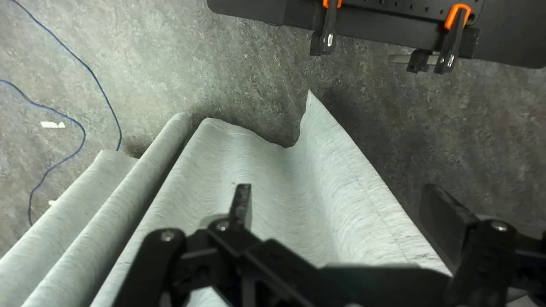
depth to the curtain at x=273, y=170: 101.9 cm
which farther the spot at pixel x=343, y=172 vs the spot at pixel x=1, y=252: The spot at pixel x=1, y=252
further back: the spot at pixel x=170, y=41 or the spot at pixel x=474, y=270: The spot at pixel x=170, y=41
